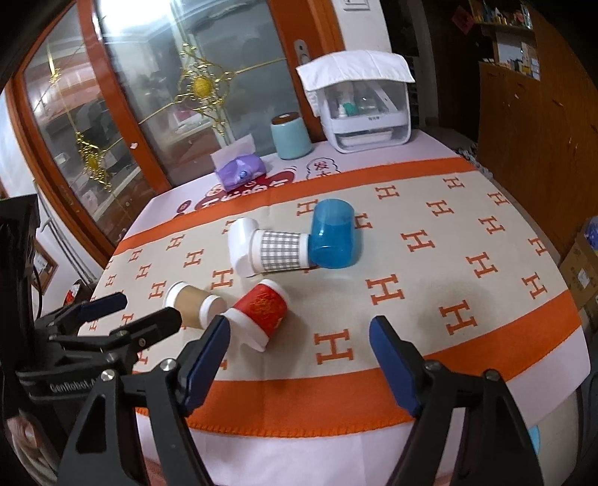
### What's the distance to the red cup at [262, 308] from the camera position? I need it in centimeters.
26.9

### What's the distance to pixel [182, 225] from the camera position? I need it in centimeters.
56.8

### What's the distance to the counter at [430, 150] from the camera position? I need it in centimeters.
53.5

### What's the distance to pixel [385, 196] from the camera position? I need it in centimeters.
43.9

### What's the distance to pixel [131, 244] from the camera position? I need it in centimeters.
60.3

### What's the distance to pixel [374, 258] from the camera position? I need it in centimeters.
34.2

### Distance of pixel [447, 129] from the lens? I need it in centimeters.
235.8

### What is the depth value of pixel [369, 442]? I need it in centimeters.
17.9

